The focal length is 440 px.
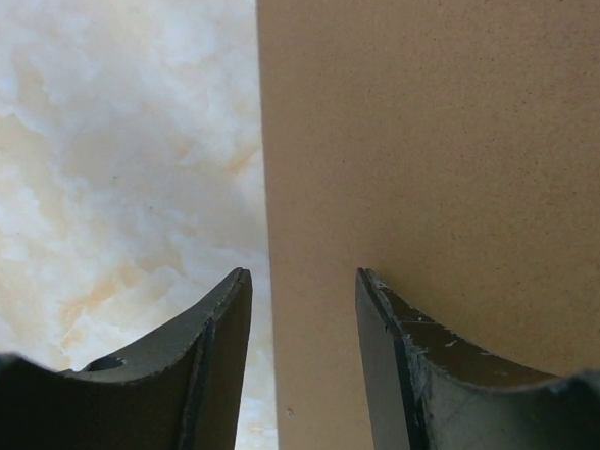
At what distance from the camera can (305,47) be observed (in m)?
0.174

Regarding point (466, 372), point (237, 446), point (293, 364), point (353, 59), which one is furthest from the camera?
point (237, 446)

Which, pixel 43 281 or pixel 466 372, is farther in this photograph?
pixel 43 281

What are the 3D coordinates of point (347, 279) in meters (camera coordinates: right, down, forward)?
(0.020, 0.023, 0.186)

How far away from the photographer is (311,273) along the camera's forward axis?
7.49 inches

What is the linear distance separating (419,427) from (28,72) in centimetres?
20.7

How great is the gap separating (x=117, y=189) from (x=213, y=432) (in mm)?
143

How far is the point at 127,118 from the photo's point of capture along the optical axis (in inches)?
7.52

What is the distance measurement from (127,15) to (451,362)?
18.0 centimetres

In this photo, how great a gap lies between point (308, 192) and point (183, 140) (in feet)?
0.193

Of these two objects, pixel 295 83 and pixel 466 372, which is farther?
pixel 295 83

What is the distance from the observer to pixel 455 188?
17.5cm

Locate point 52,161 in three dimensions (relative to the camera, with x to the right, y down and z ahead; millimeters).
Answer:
(-112, -29, 200)

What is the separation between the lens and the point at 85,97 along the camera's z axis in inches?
7.49

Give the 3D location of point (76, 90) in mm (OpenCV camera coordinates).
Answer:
(-97, -58, 190)

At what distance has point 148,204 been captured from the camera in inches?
7.89

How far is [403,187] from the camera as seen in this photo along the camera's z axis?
0.180 meters

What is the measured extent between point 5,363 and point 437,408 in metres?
0.053

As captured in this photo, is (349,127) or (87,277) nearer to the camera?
(349,127)

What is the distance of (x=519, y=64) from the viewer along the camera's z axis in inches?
6.31

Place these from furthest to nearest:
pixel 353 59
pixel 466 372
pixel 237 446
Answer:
pixel 237 446 > pixel 353 59 > pixel 466 372

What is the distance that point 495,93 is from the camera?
0.165 metres
